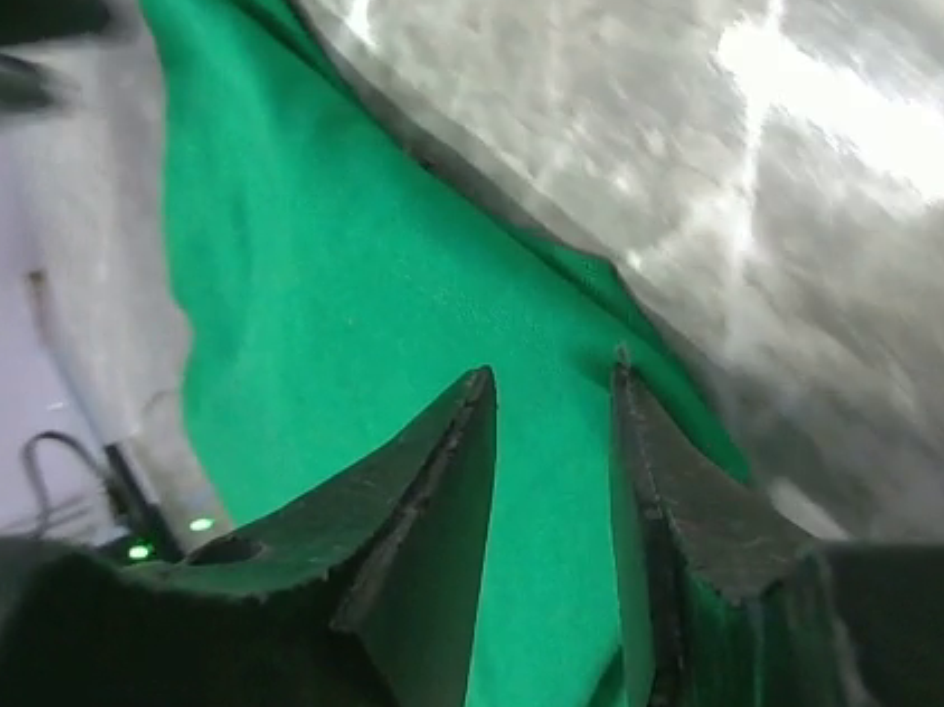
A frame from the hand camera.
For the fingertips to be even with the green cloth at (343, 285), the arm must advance 4.9 cm.
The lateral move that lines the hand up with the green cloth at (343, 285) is 5.0 cm left.
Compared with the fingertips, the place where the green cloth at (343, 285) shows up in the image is higher.
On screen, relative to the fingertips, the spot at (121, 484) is lower.
